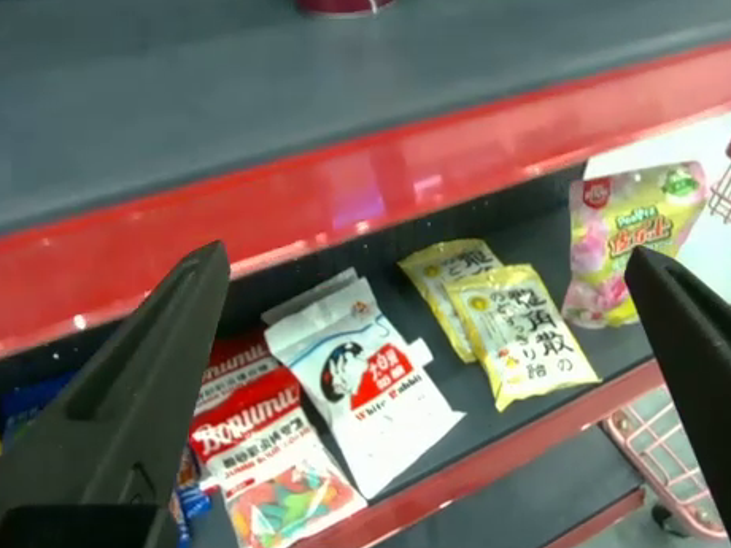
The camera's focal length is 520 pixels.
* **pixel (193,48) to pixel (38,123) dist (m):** 0.10
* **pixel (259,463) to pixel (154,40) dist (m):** 0.38
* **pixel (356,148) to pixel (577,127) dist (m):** 0.12
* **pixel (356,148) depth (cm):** 22
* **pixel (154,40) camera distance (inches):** 12
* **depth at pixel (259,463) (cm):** 51
